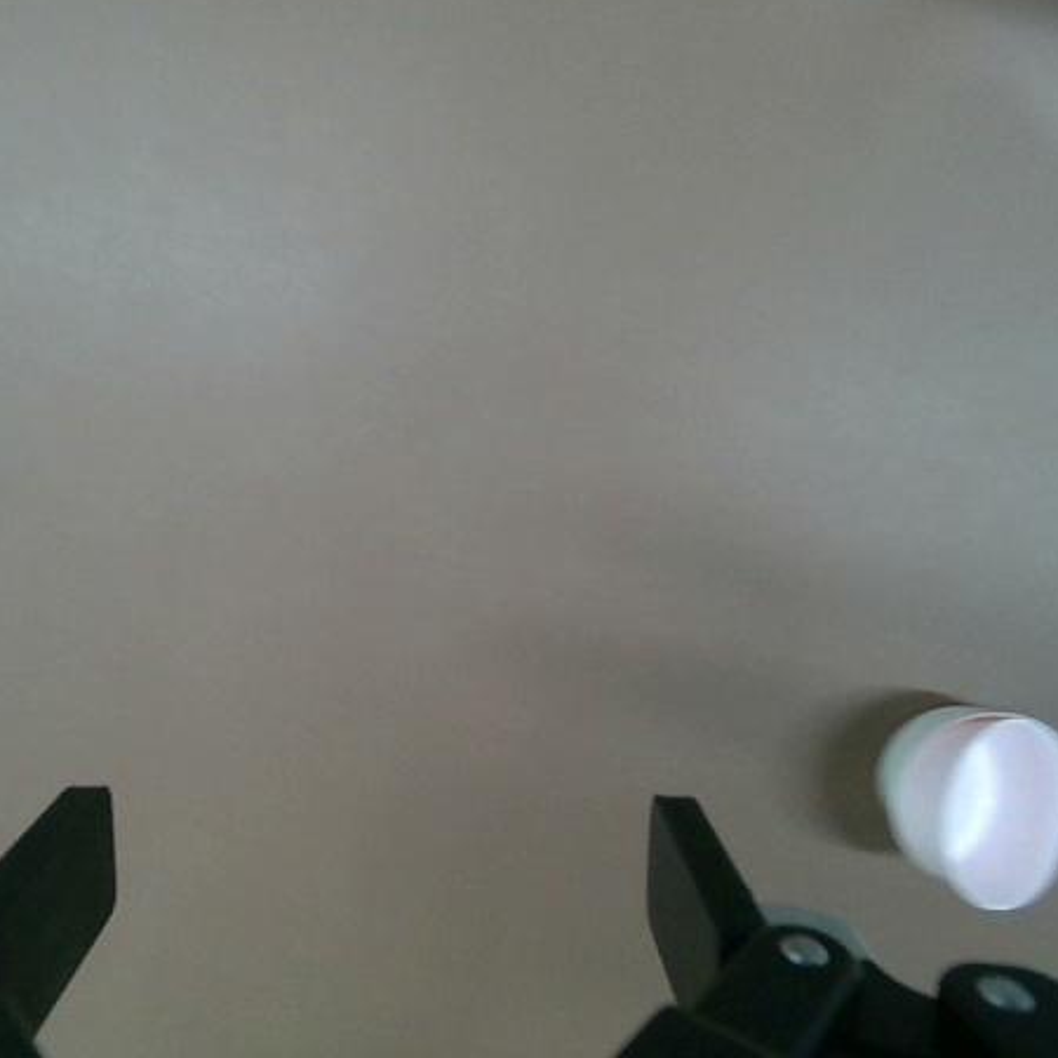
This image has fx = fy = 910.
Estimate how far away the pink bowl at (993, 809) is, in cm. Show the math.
Physical size ≈ 11.4 cm
Edge pixels: (938, 877), (1019, 715)
Size in the image = √((1019 − 938)² + (877 − 715)²) = 181 px
Distance = focal length × physical size / size in the image = 910 × 11.4 / 181 = 57.3 cm
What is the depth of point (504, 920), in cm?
63.9
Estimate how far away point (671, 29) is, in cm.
56.8
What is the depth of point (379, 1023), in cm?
64.8
